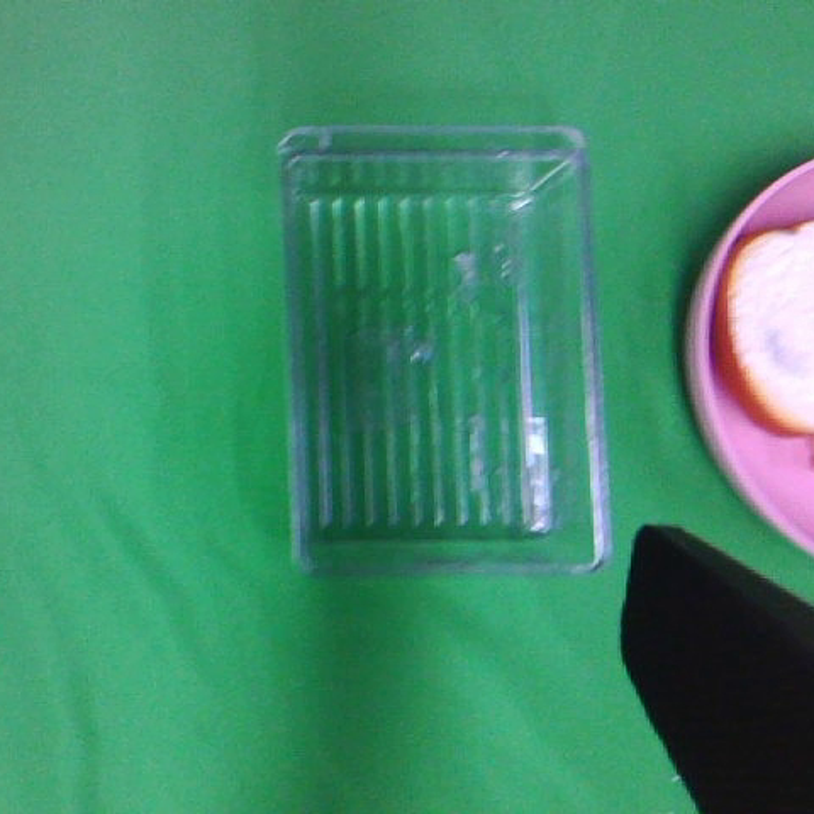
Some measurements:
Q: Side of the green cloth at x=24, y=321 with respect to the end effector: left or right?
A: left
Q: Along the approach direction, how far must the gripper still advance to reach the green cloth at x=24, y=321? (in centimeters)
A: around 28 centimetres
